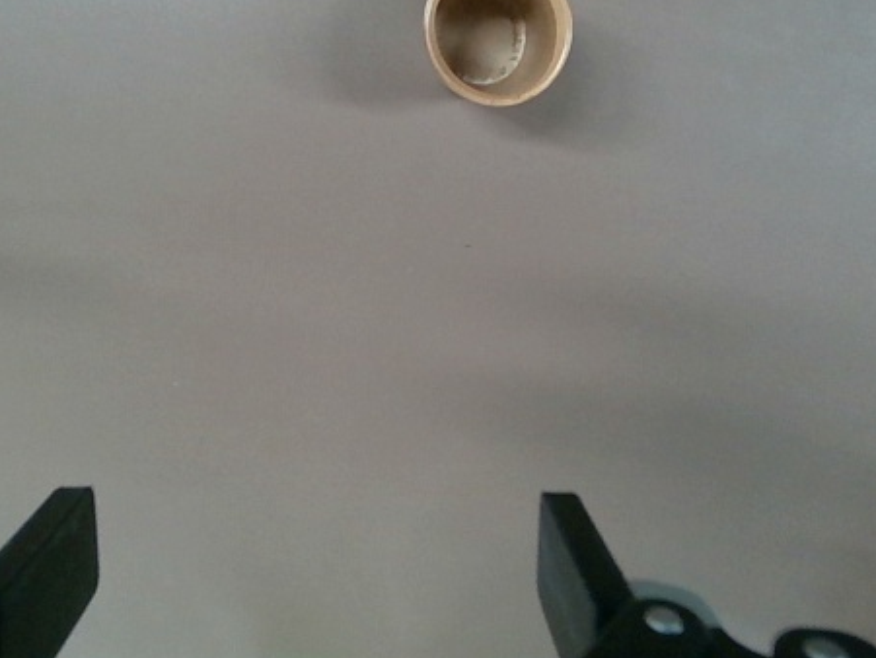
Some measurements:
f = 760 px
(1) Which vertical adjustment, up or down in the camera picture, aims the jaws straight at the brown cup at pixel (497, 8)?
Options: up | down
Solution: up
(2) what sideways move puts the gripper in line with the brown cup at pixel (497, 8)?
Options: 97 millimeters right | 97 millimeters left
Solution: 97 millimeters right
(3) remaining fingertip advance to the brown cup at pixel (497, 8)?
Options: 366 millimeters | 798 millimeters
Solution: 366 millimeters
